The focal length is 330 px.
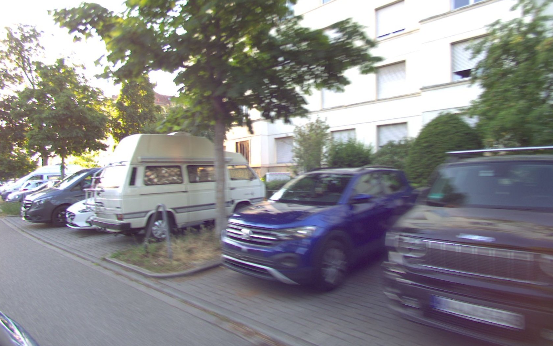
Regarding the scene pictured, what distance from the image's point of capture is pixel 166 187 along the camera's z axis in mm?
7531

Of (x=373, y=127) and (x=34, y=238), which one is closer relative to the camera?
(x=34, y=238)

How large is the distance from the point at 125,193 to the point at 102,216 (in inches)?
46.8

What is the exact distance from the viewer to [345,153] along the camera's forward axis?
1375 centimetres

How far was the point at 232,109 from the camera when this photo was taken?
23.2 feet

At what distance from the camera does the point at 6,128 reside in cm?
2378

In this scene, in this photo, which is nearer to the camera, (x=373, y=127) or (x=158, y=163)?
(x=158, y=163)

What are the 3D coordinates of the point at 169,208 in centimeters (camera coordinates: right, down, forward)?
(-245, 78, 751)

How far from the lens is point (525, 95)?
9.08 meters

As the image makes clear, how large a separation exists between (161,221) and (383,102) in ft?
43.2

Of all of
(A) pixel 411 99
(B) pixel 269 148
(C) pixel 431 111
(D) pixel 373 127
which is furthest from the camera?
(B) pixel 269 148

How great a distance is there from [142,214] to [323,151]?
7800 millimetres

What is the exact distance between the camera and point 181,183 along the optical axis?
309 inches

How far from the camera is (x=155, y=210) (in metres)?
7.28

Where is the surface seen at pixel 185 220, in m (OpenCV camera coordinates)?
(-2.19, 1.11, 7.87)

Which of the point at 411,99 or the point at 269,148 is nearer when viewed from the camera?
the point at 411,99

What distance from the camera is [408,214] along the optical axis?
3.28 meters

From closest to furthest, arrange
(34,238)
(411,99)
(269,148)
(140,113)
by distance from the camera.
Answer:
1. (34,238)
2. (411,99)
3. (269,148)
4. (140,113)

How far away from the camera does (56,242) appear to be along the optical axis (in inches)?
314

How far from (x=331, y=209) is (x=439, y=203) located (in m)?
1.27

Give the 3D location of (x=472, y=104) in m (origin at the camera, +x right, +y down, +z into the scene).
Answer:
(8.13, -2.75, 13.49)

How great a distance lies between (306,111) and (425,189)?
3.96 meters

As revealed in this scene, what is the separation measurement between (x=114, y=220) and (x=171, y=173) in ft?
5.10
